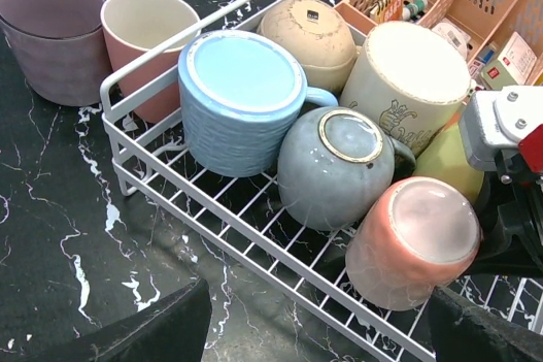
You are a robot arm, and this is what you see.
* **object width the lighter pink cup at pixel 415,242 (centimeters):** 8
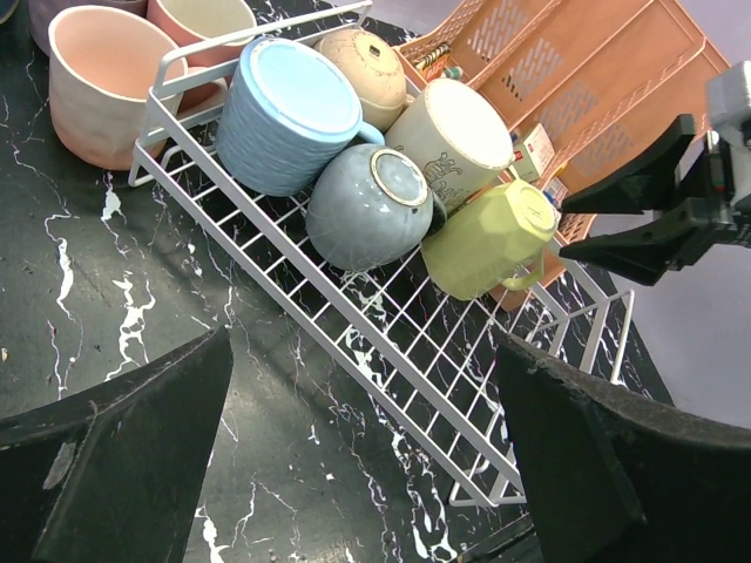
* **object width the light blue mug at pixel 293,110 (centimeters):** 12
